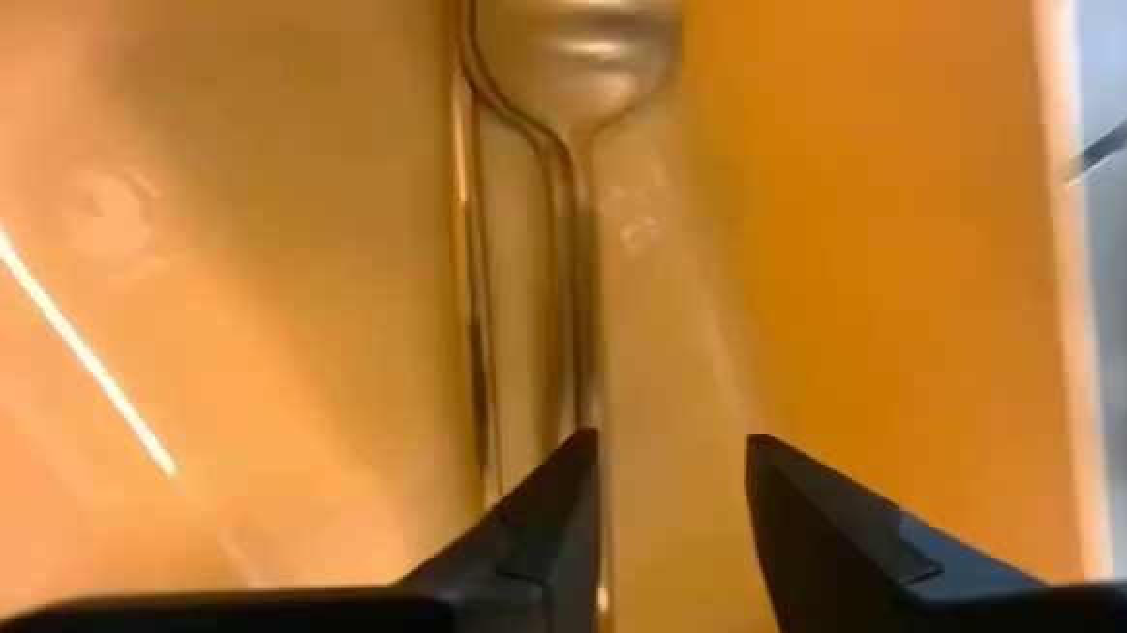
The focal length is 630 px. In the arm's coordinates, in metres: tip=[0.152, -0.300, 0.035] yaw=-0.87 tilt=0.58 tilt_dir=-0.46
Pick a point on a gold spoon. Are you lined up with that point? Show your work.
Gold spoon: at (564, 117)
Spot straight below the gripper: (593, 412)
Gap right in the image ≈ -0.006 m
Gap up in the image ≈ 0.063 m
Image right, in the arm's axes = (cos(yaw), sin(yaw)) = (cos(-0.87), sin(-0.87)) = (0.645, -0.764)
Image up, in the arm's axes = (-sin(yaw), cos(yaw)) = (0.764, 0.645)
Move = gap right × image right + gap up × image up = -0.006 × (0.645, -0.764) + 0.063 × (0.764, 0.645) = (0.044, 0.045) m
New position = tip + move = (0.152, -0.300) + (0.044, 0.045) = (0.196, -0.255) m
Distance to move = √(0.044² + 0.045²) = 0.063 m
Lined up (within 0.02 m)? 0.063 ≥ 0.02, so no
